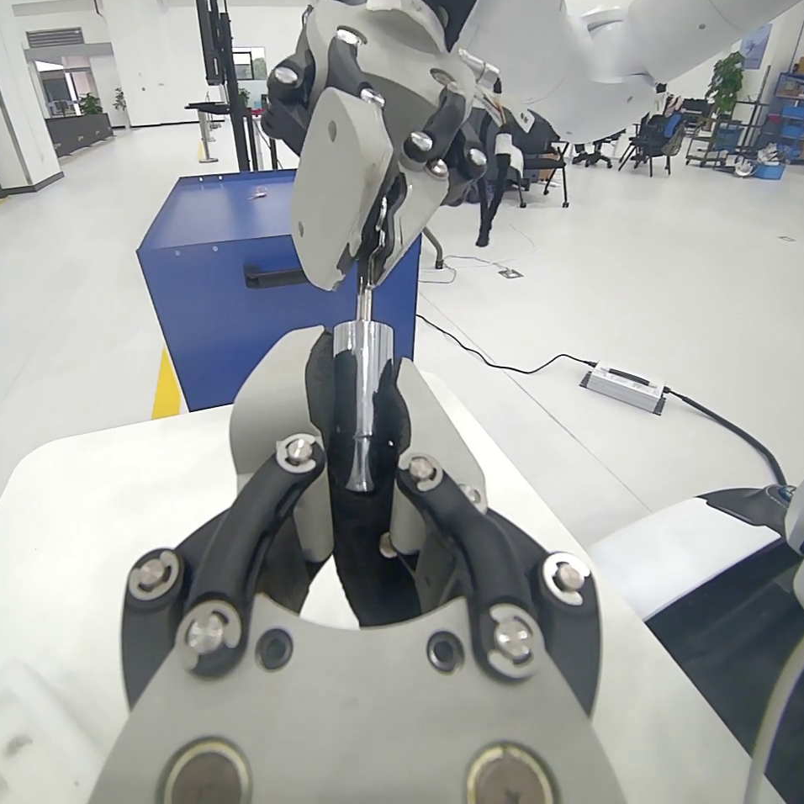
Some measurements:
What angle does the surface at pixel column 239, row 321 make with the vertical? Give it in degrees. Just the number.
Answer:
0
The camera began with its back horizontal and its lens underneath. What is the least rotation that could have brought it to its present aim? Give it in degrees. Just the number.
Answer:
52
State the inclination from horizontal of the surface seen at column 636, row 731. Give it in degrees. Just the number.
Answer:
0
